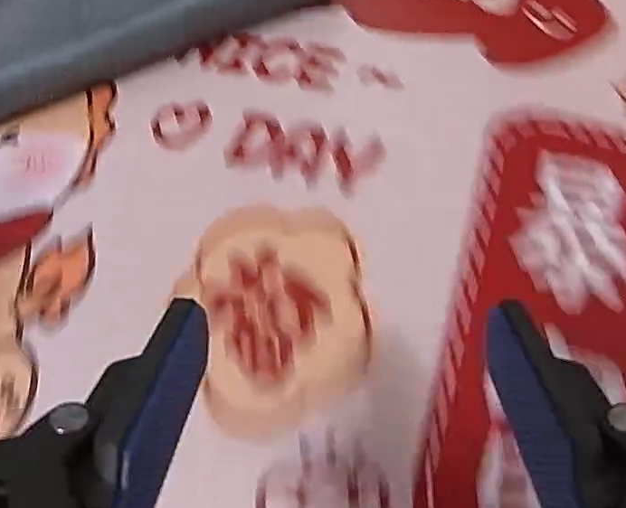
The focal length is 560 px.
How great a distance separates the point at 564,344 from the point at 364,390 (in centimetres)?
7.9

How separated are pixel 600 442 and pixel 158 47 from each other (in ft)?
0.960

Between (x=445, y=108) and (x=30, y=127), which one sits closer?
(x=445, y=108)

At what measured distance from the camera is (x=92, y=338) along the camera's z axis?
8.57 inches

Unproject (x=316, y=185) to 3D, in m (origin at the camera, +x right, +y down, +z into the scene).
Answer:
(0.001, -0.030, 0.246)

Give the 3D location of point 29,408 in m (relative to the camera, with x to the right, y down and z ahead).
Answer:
(-0.117, 0.068, 0.204)

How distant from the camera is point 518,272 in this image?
21.6cm

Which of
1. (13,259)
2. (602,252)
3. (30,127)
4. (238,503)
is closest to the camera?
(238,503)

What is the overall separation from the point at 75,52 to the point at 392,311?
227mm

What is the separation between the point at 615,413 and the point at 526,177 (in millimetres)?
179

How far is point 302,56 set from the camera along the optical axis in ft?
0.949

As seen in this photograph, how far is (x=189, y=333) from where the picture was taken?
4.29 inches

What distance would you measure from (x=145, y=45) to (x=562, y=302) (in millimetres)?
253

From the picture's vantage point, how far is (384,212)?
0.236 meters

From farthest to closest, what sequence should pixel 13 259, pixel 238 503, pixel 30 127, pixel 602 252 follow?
1. pixel 30 127
2. pixel 13 259
3. pixel 602 252
4. pixel 238 503

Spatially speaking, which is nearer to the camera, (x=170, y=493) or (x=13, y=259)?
(x=170, y=493)

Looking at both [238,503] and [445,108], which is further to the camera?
[445,108]

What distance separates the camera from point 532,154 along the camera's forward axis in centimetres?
24.4

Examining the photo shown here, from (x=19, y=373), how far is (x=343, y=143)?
182 mm

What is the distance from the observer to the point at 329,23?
0.301 meters

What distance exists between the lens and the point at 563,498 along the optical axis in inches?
2.77

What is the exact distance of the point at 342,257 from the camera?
0.228 m

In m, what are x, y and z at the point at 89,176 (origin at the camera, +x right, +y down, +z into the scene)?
(-0.113, -0.036, 0.260)
